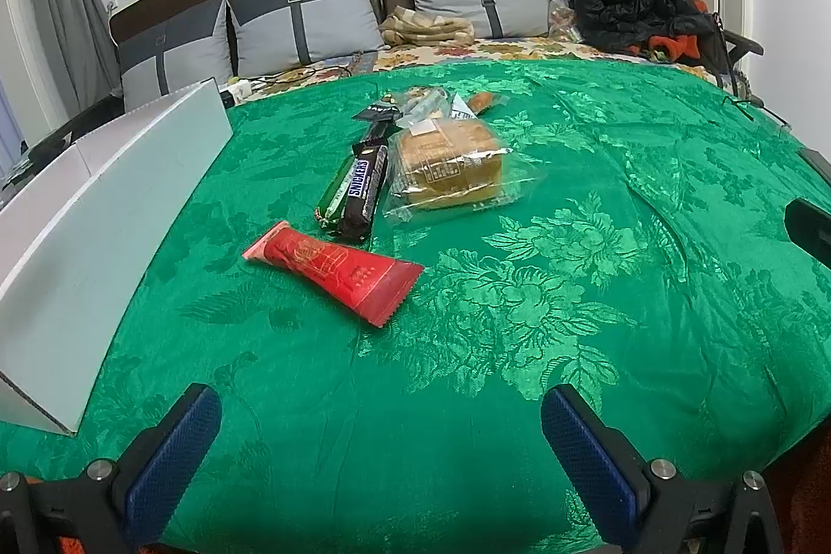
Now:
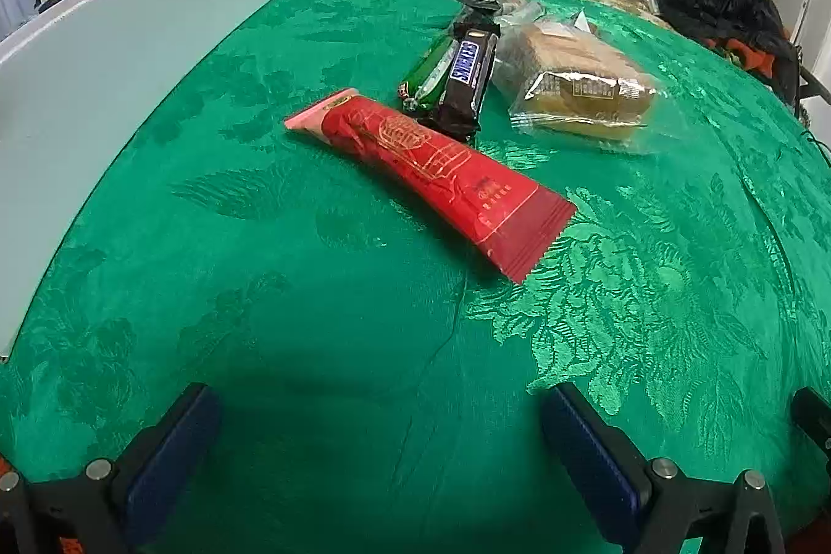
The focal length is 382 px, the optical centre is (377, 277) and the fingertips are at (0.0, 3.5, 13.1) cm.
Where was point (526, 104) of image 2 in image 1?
[400, 199]
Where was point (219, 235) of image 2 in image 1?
[212, 336]
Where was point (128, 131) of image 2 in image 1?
[139, 274]
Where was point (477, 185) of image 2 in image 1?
[352, 273]
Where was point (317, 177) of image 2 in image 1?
[268, 289]
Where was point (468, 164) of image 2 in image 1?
[346, 260]
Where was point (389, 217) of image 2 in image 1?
[312, 305]
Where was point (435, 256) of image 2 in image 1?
[340, 323]
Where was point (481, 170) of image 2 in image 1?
[354, 262]
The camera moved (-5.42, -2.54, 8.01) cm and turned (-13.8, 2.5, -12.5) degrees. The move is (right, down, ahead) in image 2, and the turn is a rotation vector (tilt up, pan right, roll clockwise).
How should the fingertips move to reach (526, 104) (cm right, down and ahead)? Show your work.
Same point in image 1: (400, 199)
Lens distortion: too large to triangulate
Estimated depth ≈ 18.0 cm
Right of the camera ≈ 8.0 cm
Down from the camera ≈ -9.4 cm
From the fingertips = (right, down, depth) − fingertips = (8.0, -9.4, 18.0) − (0.0, 3.5, 13.1) = (8.0, -12.9, 4.9) cm
Between the fingers? no
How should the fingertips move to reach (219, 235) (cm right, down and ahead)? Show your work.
Same point in image 1: (212, 336)
Lens distortion: too large to triangulate
Estimated depth ≈ 15.6 cm
Right of the camera ≈ -6.9 cm
Down from the camera ≈ -1.8 cm
From the fingertips = (right, down, depth) − fingertips = (-6.9, -1.8, 15.6) − (0.0, 3.5, 13.1) = (-6.9, -5.3, 2.5) cm
Between the fingers? no
